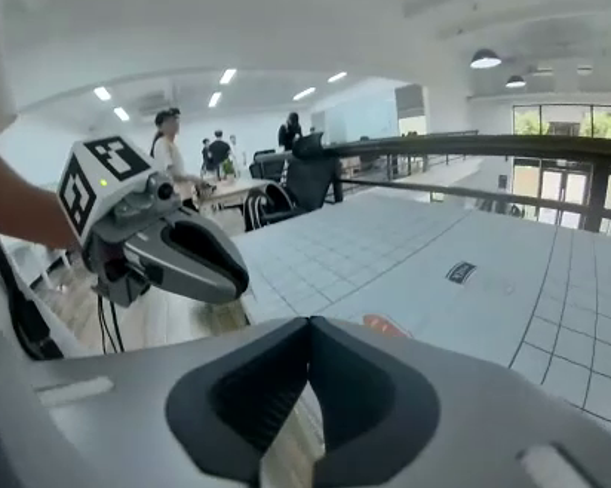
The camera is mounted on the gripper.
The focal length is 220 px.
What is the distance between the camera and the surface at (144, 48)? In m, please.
That's 1.63 m.
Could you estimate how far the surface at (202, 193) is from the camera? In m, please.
I'd estimate 1.99 m.
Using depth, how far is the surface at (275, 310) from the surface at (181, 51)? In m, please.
About 3.08 m, straight-line.
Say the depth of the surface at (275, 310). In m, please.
The camera is 0.46 m from the surface at (275, 310).
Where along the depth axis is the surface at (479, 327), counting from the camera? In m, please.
Maybe 0.31 m.
